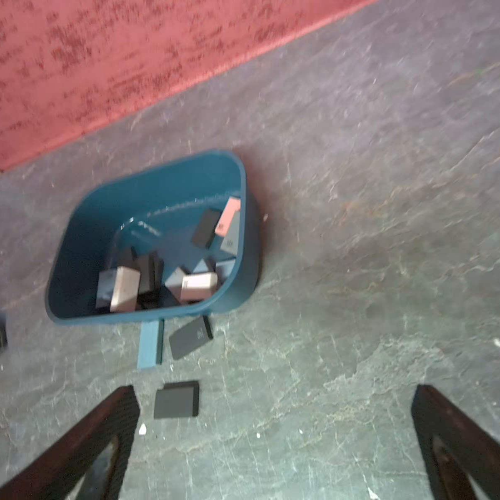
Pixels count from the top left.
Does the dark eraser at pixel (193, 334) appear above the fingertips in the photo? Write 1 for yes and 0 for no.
1
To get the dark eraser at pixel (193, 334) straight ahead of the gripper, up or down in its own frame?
down
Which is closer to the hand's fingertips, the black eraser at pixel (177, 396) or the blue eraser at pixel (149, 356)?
black eraser
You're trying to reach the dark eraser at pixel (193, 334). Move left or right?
left
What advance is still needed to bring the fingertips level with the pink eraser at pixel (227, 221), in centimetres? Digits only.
24.3
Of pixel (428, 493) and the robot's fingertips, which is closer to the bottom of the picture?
pixel (428, 493)
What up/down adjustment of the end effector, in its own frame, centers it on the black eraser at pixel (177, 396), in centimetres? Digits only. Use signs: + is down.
15.7
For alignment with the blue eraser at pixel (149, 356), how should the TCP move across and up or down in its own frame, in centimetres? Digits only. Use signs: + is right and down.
(-13.5, 14.6)
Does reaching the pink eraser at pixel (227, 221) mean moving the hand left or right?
left
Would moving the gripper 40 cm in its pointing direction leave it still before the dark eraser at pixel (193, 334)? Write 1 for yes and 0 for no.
0
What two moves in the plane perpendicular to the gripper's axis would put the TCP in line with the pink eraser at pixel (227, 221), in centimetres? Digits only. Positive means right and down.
(-5.7, 3.6)
